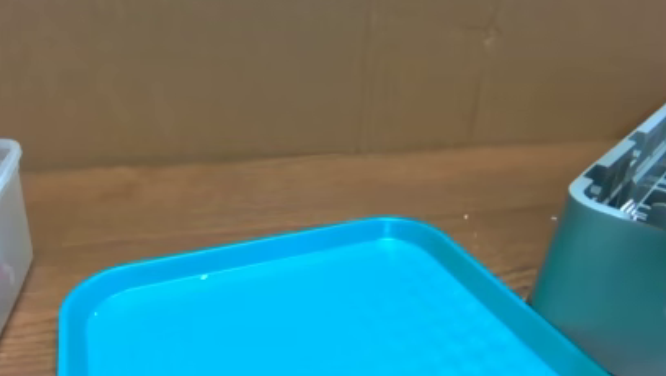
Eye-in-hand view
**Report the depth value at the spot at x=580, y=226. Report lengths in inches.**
13.0

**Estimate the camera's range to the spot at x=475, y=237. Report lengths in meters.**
0.482

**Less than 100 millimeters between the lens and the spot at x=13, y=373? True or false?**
false

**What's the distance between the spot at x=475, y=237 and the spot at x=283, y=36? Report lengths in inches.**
11.3

